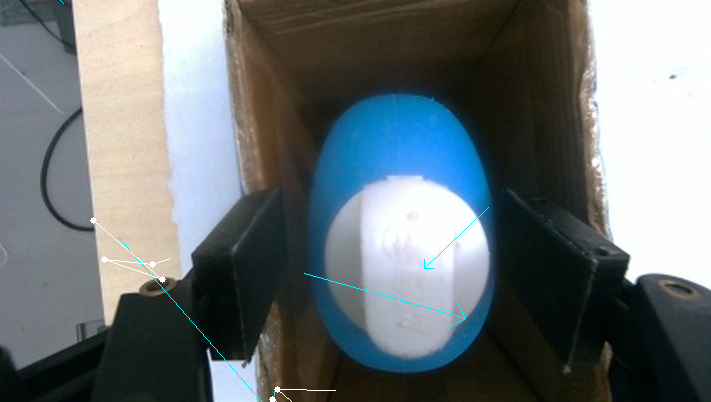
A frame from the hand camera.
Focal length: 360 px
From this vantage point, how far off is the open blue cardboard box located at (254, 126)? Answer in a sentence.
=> The open blue cardboard box located at (254, 126) sits 0.108 m from the camera.
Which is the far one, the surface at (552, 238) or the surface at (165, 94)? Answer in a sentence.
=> Of the surface at (552, 238) and the surface at (165, 94), the camera is farther from the surface at (165, 94).
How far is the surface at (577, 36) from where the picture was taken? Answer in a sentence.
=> The z-distance from the camera to the surface at (577, 36) is 0.100 m.
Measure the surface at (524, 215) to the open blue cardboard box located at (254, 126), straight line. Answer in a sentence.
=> distance from the surface at (524, 215) to the open blue cardboard box located at (254, 126) is roughly 0.078 m
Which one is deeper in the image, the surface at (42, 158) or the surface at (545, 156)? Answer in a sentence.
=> Of the surface at (545, 156) and the surface at (42, 158), the more remote from the camera is the surface at (42, 158).
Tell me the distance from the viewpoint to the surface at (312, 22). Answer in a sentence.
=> The image puts the surface at (312, 22) at a depth of 0.116 m.
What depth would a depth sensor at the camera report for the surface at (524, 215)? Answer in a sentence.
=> In this image, the depth of the surface at (524, 215) is roughly 0.088 m.
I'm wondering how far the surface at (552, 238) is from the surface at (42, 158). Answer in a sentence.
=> The real-world distance between the surface at (42, 158) and the surface at (552, 238) is approximately 1.245 m.
